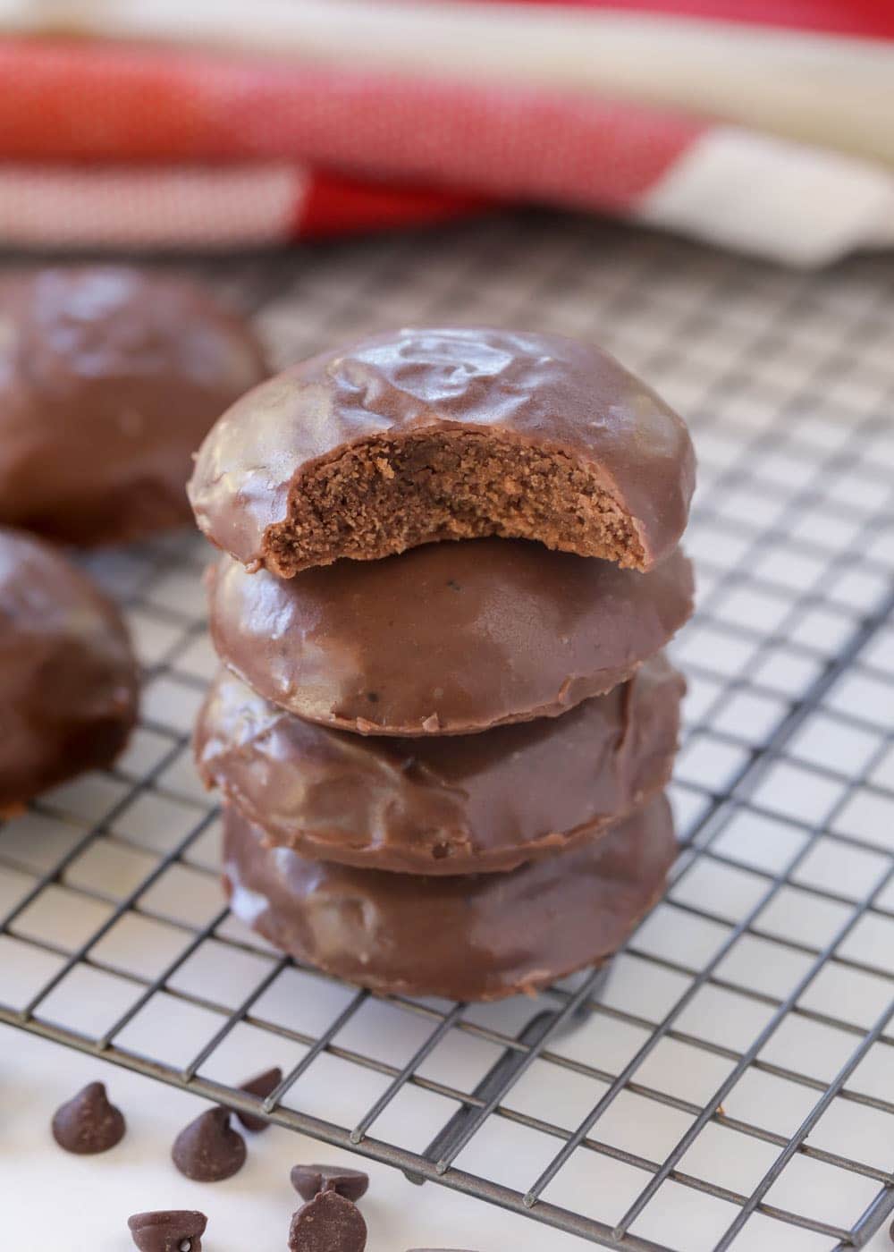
distance the bitten cookie located at 444,454 and the chocolate chip located at 328,1180
Report lengths in centimetres. Answer in JSON.
Answer:
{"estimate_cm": 9.2}
how wide the stack of chocolate cookie located at 446,659 is, in centimetres? Answer in JSON.
Answer:
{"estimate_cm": 5.8}
The bitten cookie located at 444,454, length end to end, in centimetres? Answer in JSON.
Answer:
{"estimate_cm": 6.0}
How long is the stack of chocolate cookie located at 446,659, as best you can tell, in centimetres? Answer in JSON.
Answer:
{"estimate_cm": 8.3}
